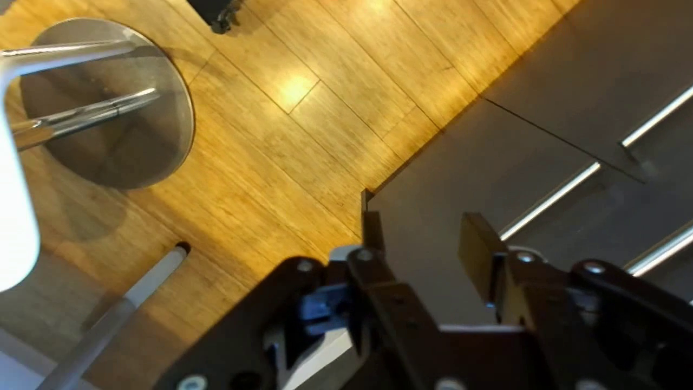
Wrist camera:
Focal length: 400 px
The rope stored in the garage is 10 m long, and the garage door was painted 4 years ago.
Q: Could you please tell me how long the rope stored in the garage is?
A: The rope stored in the garage is 10 m long.
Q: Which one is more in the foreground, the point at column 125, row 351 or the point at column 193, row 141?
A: The point at column 193, row 141.
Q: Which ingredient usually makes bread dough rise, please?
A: Yeast
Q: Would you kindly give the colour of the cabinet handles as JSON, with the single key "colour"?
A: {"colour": "silver"}
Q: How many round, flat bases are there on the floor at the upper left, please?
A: One
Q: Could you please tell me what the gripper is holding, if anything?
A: Nothing that can be seen
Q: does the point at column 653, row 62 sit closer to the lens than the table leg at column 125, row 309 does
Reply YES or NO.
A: YES.
